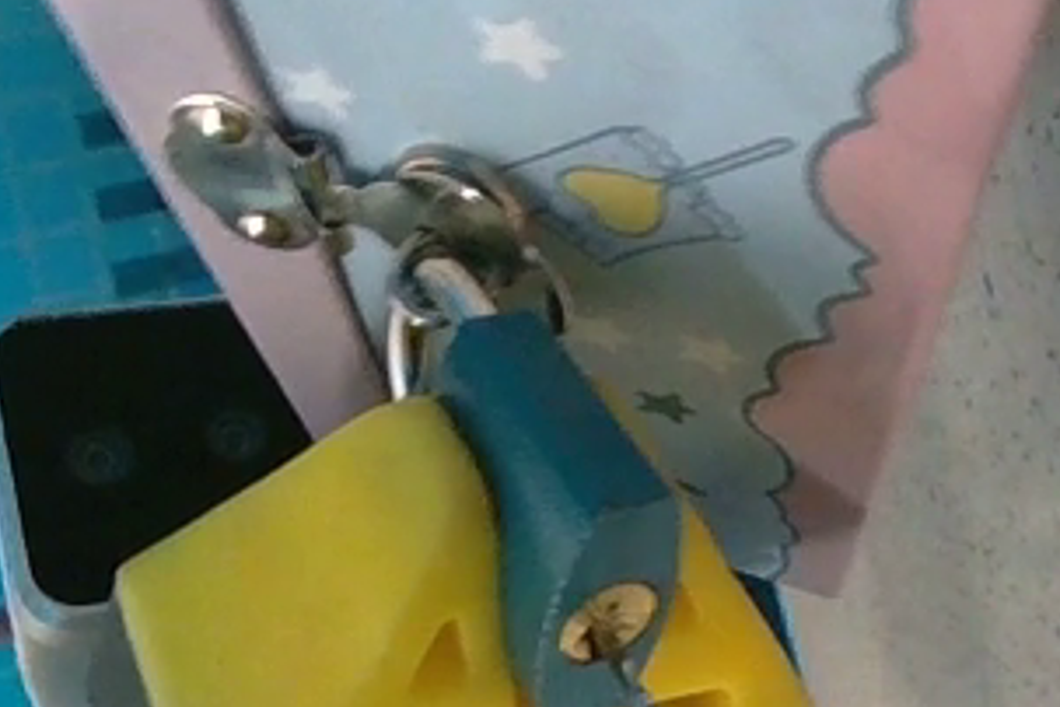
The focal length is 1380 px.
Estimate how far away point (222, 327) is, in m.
0.192
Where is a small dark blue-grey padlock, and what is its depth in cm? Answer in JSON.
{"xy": [589, 512], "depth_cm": 9.6}
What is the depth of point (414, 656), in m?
0.102
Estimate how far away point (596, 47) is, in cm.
9.3
